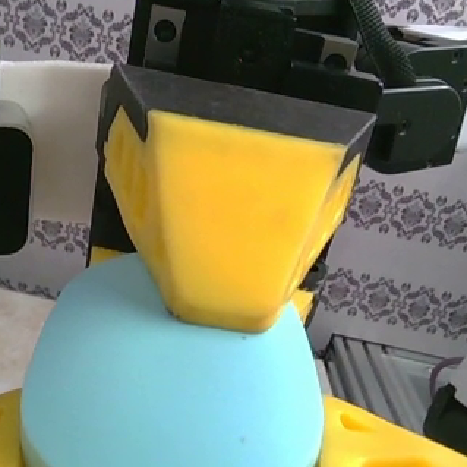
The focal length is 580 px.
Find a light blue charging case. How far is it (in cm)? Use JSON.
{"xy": [172, 434], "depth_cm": 6.6}
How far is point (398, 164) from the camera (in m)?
0.24
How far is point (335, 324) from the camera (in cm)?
82.9
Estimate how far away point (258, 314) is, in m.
0.08
